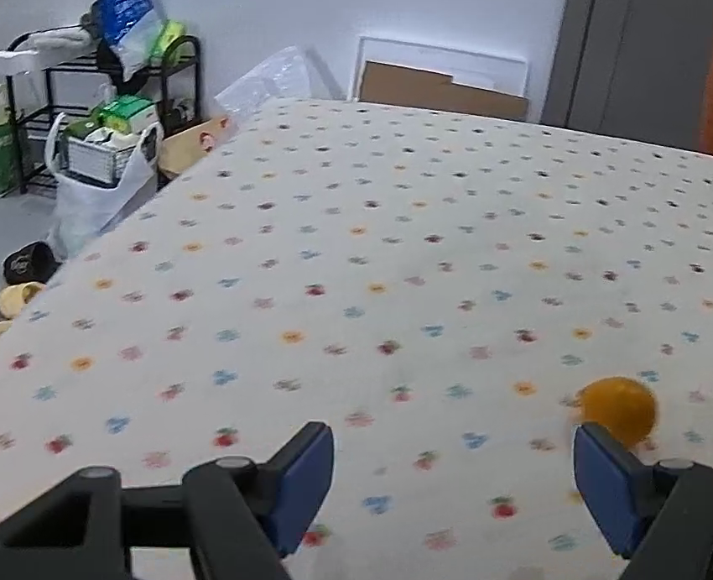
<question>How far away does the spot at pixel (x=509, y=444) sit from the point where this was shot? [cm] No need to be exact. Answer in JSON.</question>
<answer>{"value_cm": 20}</answer>
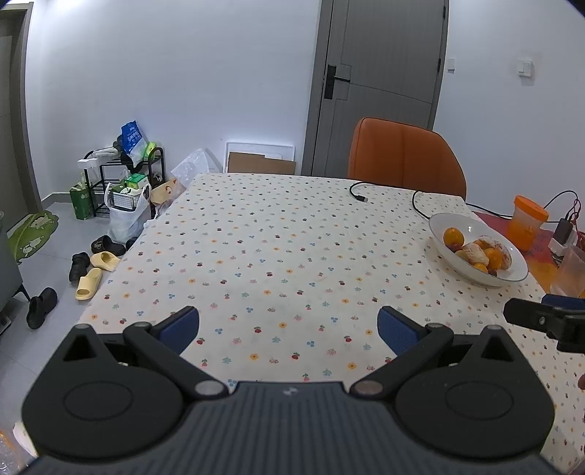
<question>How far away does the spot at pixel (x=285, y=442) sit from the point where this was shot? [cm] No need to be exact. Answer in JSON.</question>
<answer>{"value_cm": 4}</answer>
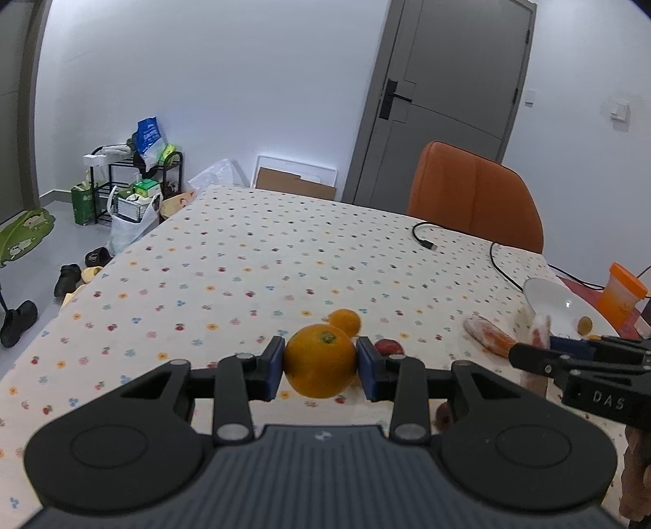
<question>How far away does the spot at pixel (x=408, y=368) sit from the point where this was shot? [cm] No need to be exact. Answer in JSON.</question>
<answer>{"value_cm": 10}</answer>
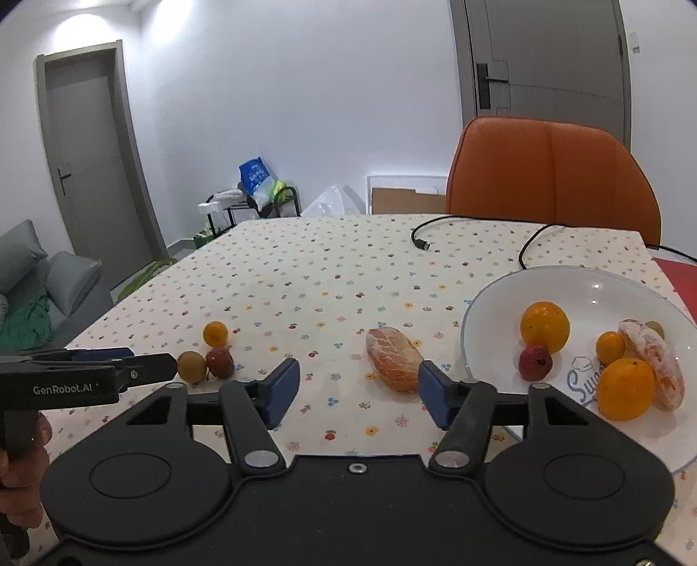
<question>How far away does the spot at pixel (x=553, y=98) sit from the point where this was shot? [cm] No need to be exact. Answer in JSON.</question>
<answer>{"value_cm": 113}</answer>
